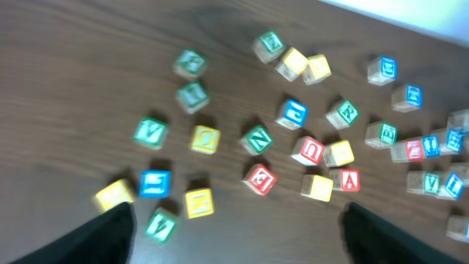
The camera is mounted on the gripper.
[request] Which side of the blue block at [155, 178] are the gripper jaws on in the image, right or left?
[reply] Right.
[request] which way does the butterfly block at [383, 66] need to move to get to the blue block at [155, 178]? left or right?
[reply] Left.
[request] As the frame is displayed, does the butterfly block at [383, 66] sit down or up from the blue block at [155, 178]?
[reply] Up.
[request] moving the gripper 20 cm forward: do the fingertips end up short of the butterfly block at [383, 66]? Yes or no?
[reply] Yes.
